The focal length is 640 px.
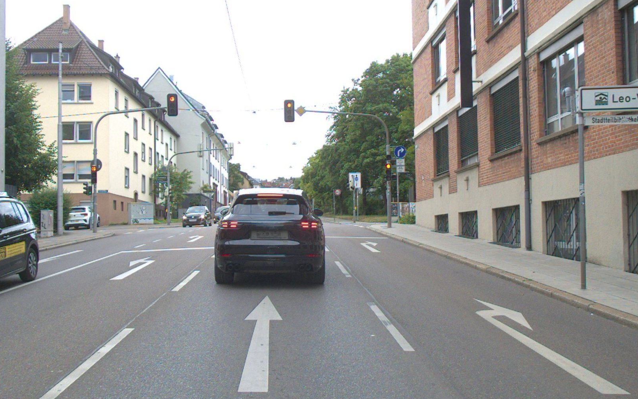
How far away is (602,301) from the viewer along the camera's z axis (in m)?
9.37

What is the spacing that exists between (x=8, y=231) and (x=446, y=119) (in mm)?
19185

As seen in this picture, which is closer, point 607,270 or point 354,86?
point 607,270

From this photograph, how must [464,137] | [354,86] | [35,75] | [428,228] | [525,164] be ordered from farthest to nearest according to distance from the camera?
[354,86], [35,75], [428,228], [464,137], [525,164]

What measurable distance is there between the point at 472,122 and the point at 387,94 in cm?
3609

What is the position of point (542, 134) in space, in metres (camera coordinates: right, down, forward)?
(5.76, -1.59, 16.63)

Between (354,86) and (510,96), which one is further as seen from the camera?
(354,86)

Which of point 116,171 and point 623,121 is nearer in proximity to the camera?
point 623,121

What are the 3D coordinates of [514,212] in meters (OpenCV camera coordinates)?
(5.76, 0.37, 18.98)

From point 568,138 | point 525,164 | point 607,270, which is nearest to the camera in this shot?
point 607,270

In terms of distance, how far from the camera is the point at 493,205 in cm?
2050

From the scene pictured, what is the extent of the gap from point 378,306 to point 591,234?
7015mm

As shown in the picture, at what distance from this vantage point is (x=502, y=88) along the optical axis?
785 inches

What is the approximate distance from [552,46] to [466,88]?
17.3 feet

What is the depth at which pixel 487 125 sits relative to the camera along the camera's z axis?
21030mm

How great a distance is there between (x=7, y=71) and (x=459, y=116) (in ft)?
73.3

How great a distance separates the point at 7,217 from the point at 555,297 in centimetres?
987

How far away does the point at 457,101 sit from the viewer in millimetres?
24531

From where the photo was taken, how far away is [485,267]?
46.9ft

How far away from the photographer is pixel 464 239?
71.0ft

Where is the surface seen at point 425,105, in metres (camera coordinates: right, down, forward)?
(4.97, -4.16, 30.00)

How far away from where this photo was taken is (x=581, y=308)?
951cm

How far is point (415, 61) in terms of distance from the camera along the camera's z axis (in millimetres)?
32044
